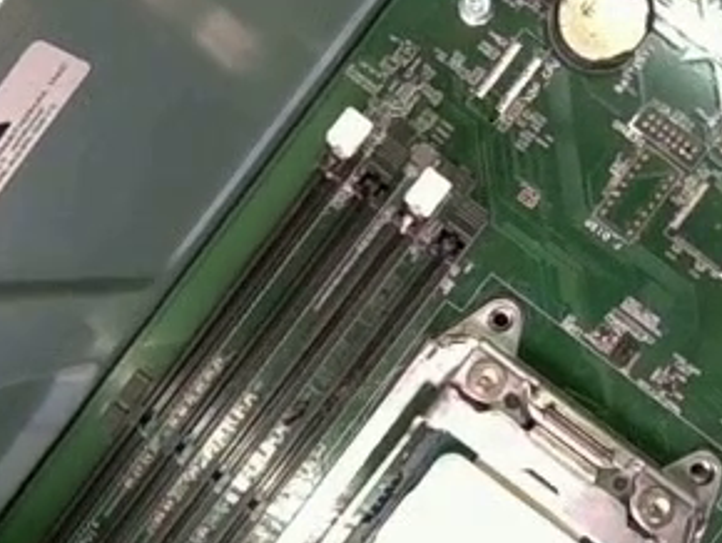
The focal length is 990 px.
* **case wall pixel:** column 135, row 23
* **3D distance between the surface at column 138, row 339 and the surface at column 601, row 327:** 4.1 inches
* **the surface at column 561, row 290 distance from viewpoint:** 8.5 inches
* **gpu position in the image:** can't see any gpu
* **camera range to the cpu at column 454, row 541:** 8.3 inches
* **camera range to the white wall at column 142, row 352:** no white wall visible
